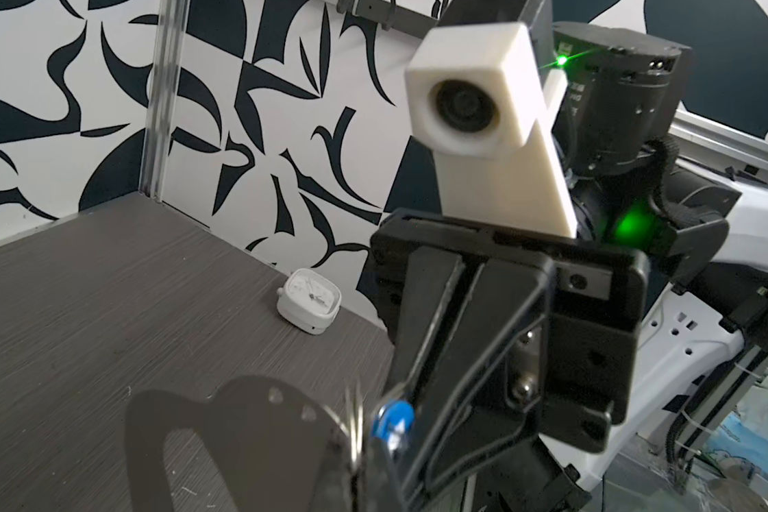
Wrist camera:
Suppose someone stood far beyond both objects, looking straight back toward the camera. Which would be farther from them, the blue key near (392, 423) or the white square clock?
A. the blue key
B. the white square clock
-> A. the blue key
Dragging both straight at the camera, does the white square clock reach it before the blue key near (392, 423)?
A. no
B. yes
-> A. no
